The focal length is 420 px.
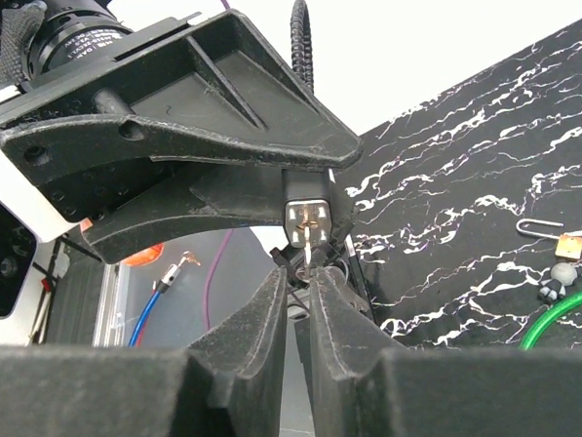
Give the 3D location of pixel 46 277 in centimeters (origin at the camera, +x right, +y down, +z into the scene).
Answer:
(-146.1, 35.2, 254.6)

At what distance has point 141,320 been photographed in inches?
32.37

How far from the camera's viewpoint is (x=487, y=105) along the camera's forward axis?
0.677 meters

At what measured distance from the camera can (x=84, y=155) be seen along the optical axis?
15.1 centimetres

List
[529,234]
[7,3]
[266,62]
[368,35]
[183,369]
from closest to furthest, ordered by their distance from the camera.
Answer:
1. [183,369]
2. [266,62]
3. [7,3]
4. [529,234]
5. [368,35]

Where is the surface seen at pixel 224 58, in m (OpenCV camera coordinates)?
(-0.027, -0.066, 0.175)

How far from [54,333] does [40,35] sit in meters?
2.556

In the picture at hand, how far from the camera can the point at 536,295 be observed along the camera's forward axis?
49.7 centimetres

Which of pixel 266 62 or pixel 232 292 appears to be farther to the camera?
pixel 232 292

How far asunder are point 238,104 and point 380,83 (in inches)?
26.31

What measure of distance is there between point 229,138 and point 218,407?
114 millimetres

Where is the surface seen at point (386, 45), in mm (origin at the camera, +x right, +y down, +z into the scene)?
(162, -293, 711)

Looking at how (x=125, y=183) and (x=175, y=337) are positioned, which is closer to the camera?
(x=125, y=183)

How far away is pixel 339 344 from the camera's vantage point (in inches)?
3.10

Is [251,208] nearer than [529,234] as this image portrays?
Yes

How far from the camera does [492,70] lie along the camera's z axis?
70.9 centimetres

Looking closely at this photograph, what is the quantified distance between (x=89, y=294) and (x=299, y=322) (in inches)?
81.01

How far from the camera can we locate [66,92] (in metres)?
0.146

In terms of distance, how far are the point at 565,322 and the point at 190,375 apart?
0.547 m

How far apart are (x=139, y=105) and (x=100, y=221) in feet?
0.193

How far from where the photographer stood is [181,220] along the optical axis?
190 mm

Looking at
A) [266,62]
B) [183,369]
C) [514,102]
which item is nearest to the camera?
[183,369]

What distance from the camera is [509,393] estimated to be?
31mm
